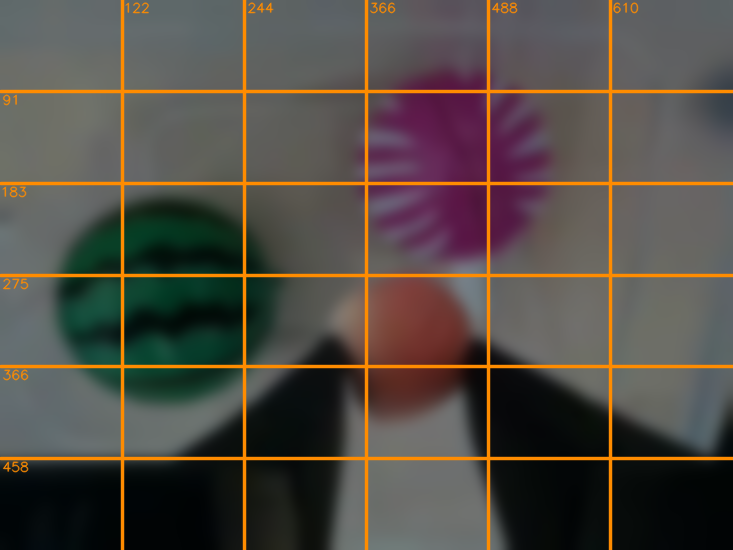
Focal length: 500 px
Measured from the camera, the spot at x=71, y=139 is 16.7 cm away.
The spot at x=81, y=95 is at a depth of 16.3 cm.
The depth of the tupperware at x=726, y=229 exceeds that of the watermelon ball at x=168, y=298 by 5.6 cm.
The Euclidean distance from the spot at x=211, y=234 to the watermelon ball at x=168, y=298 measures 2.0 cm.
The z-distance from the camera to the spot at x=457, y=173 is 12.0 cm.
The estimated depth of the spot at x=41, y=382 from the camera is 19.3 cm.
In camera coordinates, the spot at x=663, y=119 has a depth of 16.2 cm.
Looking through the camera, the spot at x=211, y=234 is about 12.7 cm away.
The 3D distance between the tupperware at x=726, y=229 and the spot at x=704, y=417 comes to 7.5 cm.
